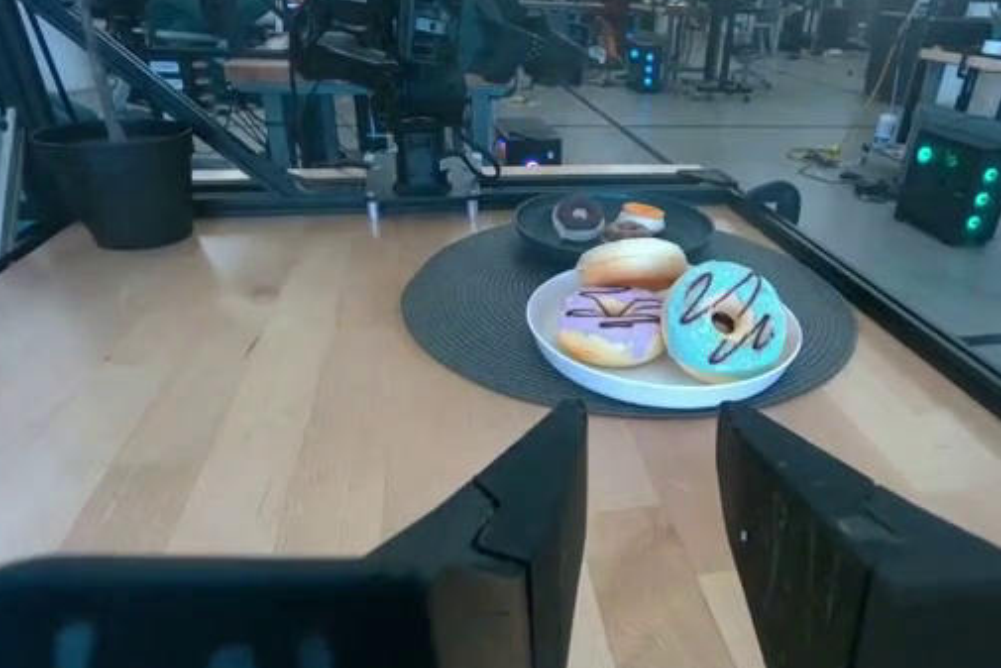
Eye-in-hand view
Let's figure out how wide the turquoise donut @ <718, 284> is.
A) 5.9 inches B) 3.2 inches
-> B
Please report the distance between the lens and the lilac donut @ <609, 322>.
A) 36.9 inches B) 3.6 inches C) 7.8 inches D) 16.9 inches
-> D
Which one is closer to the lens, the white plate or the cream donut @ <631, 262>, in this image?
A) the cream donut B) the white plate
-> B
